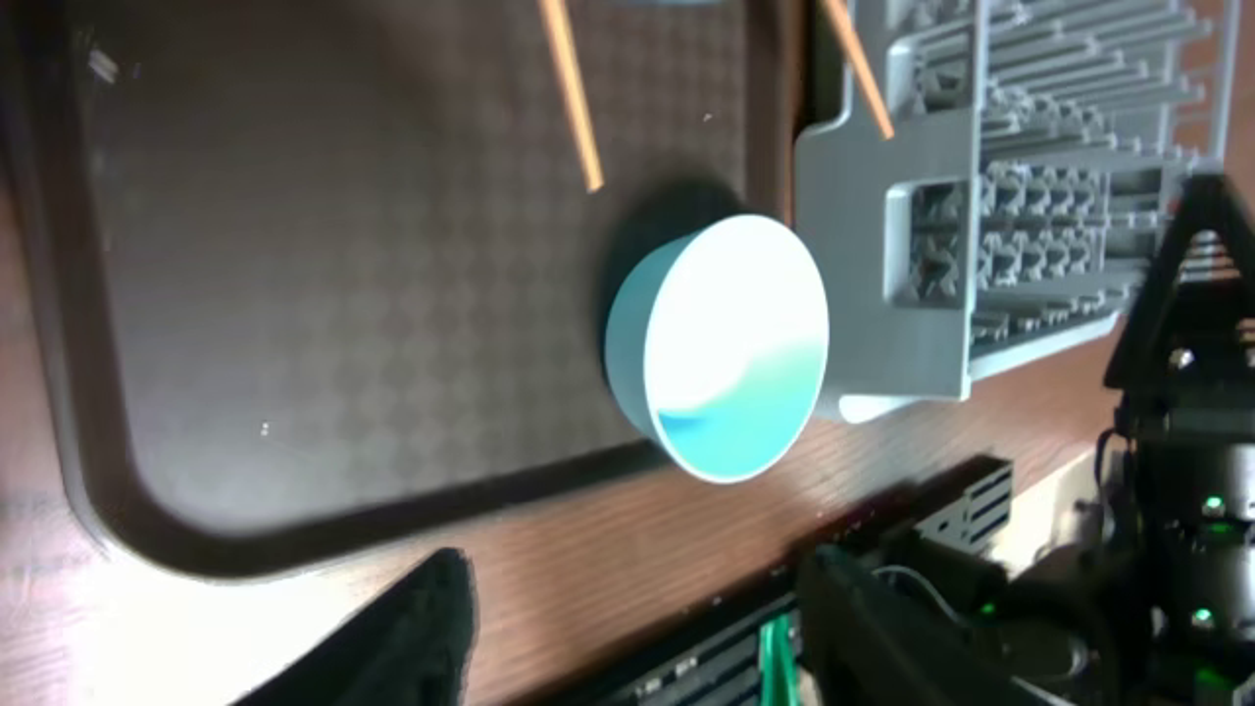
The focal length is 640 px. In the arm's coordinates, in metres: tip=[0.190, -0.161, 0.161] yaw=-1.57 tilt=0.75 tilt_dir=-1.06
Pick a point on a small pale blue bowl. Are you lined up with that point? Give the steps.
Small pale blue bowl: at (716, 326)
Going straight down, the gripper lands at: (331, 404)
Gap right in the image ~ 0.191 m
Gap up in the image ~ 0.021 m
Image right, in the arm's axes = (cos(yaw), sin(yaw)) = (cos(-1.57), sin(-1.57)) = (0.001, -1.000)
Image up, in the arm's axes = (-sin(yaw), cos(yaw)) = (1.000, 0.001)
Move = gap right * image right + gap up * image up = 0.191 * (0.001, -1.000) + 0.021 * (1.000, 0.001) = (0.021, -0.191) m
New position = tip + move = (0.190, -0.161) + (0.021, -0.191) = (0.211, -0.352) m
Length of the move = sqrt(0.021**2 + (-0.191)**2) = 0.192 m
Lined up (within 0.02 m)? 0.192 >= 0.02, so no
